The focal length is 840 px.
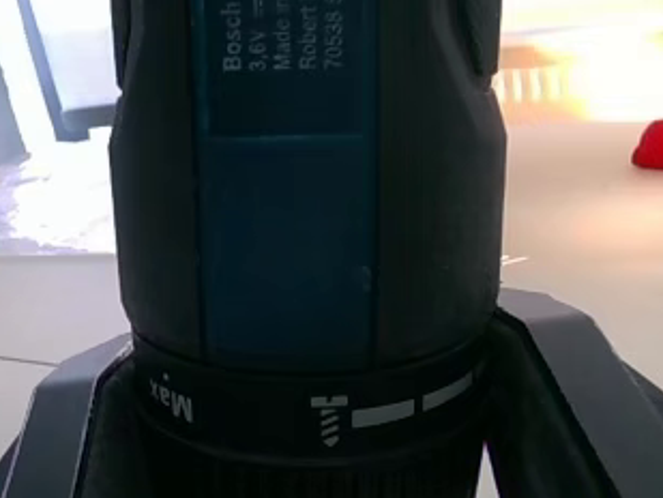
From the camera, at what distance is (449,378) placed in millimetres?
76

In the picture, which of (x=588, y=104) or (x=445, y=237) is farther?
(x=588, y=104)

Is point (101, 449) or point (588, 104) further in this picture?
point (588, 104)

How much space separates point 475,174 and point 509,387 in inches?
0.82

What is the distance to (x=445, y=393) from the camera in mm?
77

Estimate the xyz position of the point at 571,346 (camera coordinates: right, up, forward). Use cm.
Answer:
(2.1, -0.9, 7.6)

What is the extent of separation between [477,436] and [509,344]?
0.44 inches

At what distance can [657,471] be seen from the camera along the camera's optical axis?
0.211ft

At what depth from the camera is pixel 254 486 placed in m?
0.075

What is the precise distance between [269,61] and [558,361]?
35 mm

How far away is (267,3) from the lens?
0.065 meters

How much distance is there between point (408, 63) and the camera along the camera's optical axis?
67mm

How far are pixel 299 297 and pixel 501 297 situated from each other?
26 mm

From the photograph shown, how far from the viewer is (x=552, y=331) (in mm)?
78

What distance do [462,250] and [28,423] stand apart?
0.042 meters

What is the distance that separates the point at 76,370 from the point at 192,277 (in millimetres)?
21

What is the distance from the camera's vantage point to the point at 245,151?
6.7 cm

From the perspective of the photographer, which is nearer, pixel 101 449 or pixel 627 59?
pixel 101 449

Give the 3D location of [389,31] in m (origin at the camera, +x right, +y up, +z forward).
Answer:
(0.004, 0.017, 0.066)

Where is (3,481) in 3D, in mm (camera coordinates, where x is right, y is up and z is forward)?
(-27, -19, 66)

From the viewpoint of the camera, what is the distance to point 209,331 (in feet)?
0.235
